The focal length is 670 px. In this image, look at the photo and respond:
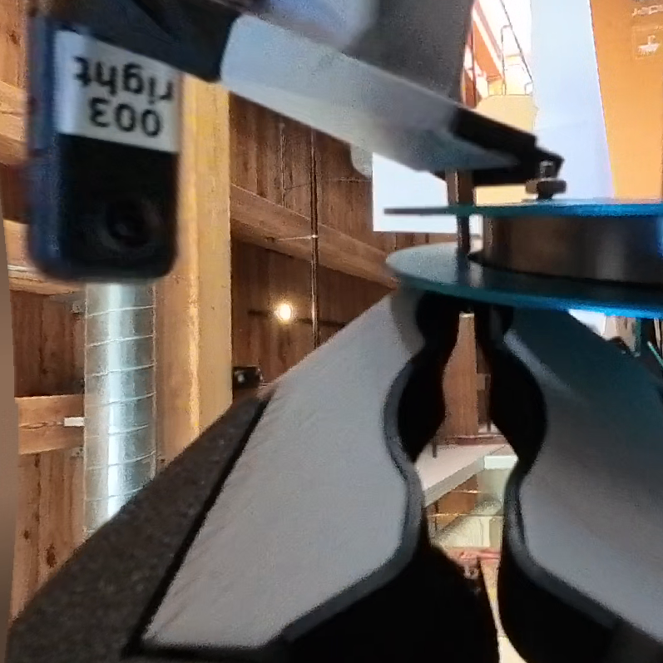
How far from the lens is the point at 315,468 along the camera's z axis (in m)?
0.08

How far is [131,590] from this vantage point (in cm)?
7.4

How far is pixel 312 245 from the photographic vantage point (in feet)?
16.64

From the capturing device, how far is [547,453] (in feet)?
0.26

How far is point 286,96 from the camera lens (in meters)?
0.14

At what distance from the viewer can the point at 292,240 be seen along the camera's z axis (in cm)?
492.7

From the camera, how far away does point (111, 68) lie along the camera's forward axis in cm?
23.4
